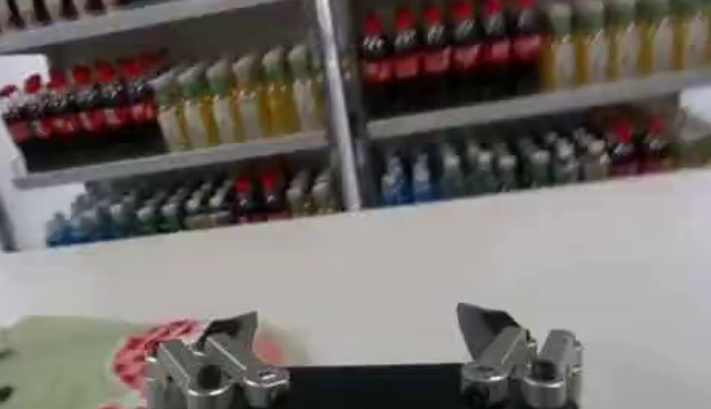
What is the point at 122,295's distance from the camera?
507mm

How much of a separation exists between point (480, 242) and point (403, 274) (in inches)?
3.41

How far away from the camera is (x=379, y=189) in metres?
1.338

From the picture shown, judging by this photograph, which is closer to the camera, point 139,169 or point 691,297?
point 691,297

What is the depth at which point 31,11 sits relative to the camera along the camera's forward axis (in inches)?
49.93

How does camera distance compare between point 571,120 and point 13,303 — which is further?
point 571,120

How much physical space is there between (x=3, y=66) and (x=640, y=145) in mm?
2170

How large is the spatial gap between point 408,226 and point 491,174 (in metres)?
0.826

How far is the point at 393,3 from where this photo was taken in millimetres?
1443

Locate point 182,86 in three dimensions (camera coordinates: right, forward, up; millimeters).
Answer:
(-442, 1295, 299)

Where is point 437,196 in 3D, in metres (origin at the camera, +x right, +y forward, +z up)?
(0.215, 1.345, 0.022)

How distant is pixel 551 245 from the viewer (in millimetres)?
461

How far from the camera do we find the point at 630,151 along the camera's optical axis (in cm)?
126.1

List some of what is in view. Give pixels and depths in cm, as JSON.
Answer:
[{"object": "shirt", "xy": [19, 389], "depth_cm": 38.7}]

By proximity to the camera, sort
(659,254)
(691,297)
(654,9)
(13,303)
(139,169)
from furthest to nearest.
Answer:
(139,169) > (654,9) > (13,303) > (659,254) > (691,297)

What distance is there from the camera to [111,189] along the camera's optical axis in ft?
5.278

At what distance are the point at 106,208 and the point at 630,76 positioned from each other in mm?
1418

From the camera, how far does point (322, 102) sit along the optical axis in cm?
128.3
